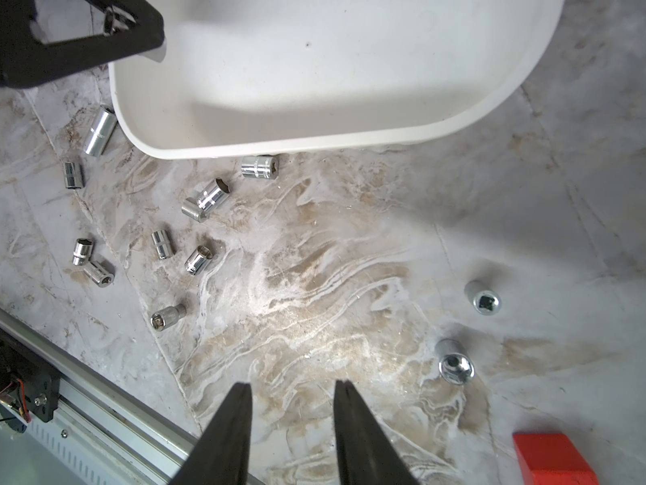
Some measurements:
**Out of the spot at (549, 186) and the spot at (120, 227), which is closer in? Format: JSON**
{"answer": "spot at (549, 186)"}

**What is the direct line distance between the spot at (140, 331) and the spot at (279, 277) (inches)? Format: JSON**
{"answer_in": 6.9}

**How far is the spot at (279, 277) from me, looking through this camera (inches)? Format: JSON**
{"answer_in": 8.8}

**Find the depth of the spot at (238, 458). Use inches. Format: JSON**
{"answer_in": 2.9}

